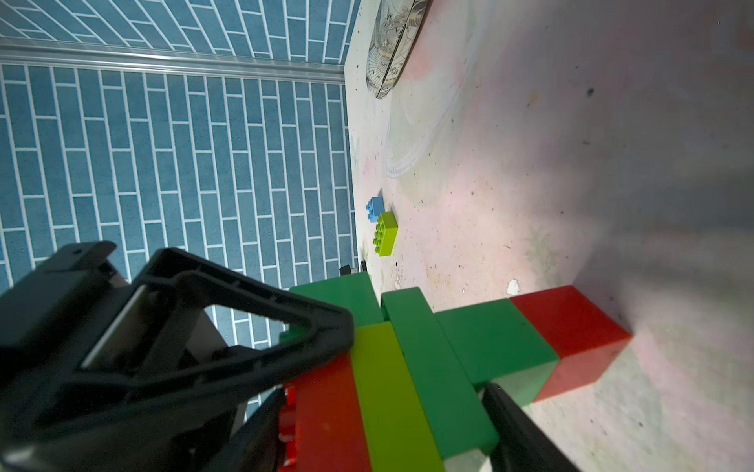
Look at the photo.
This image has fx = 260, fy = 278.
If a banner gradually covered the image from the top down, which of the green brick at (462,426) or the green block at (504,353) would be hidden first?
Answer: The green block.
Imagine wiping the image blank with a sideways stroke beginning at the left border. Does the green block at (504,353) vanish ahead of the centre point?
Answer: No.
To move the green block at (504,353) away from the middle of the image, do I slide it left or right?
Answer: Right.
